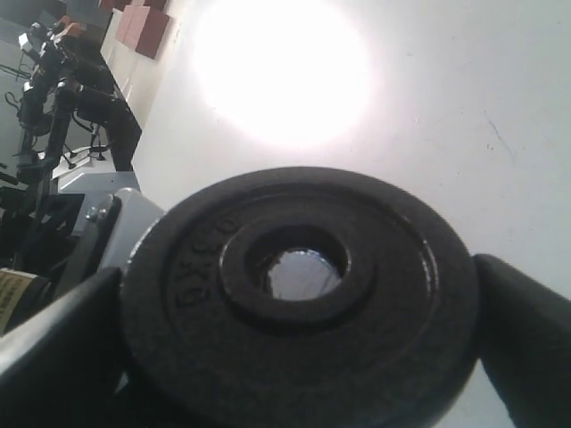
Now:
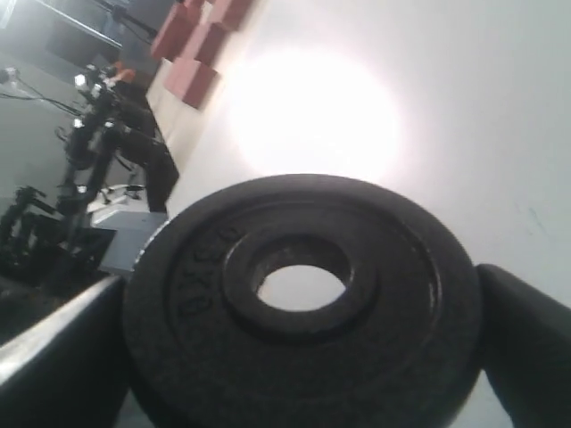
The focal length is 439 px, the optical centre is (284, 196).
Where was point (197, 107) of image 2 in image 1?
[153, 57]
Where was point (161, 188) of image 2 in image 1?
[125, 147]
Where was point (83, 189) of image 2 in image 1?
[43, 155]
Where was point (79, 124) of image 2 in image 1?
[27, 86]
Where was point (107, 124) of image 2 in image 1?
[60, 84]
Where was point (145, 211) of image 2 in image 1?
[112, 172]
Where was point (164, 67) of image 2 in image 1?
[115, 17]
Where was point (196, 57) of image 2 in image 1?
[145, 3]
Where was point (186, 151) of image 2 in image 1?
[146, 105]
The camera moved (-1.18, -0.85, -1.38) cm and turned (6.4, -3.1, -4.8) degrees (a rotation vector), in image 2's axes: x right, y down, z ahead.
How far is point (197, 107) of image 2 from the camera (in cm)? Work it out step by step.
In image 1: (153, 57)
Lens distortion: small
Corrected for the turn = (153, 57) rotated by (-6.4, 3.1, 4.8) degrees = (191, 102)
Parallax in x = 191 - 197 = -6 px, too small to triangulate
Depth by eye: about 125.0 cm
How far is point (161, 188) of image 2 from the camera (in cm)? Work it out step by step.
In image 1: (125, 147)
Lens distortion: small
Corrected for the turn = (125, 147) rotated by (-6.4, 3.1, 4.8) degrees = (155, 185)
Parallax in x = 155 - 161 = -6 px, too small to triangulate
Depth by eye: about 156.0 cm
